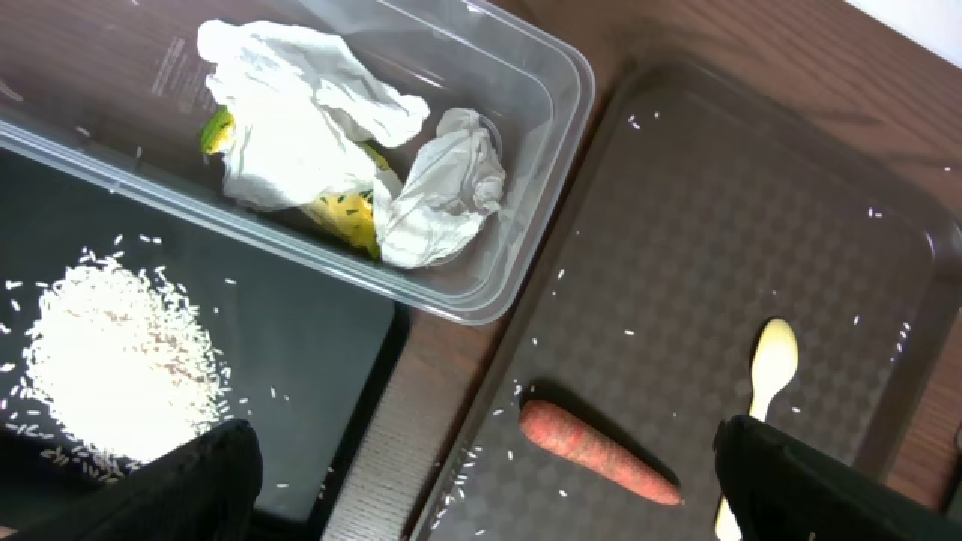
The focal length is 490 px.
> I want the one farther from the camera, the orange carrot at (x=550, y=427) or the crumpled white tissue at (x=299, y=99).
orange carrot
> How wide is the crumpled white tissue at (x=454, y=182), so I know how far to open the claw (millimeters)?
49
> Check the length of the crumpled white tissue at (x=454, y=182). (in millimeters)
90
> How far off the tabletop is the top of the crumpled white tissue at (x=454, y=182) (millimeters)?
45
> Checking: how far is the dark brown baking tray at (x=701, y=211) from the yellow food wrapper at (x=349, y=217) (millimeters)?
230
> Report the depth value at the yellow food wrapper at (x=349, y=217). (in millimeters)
283
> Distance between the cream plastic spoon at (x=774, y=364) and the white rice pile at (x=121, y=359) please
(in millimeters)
419
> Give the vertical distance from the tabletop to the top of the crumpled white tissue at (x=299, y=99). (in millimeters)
49
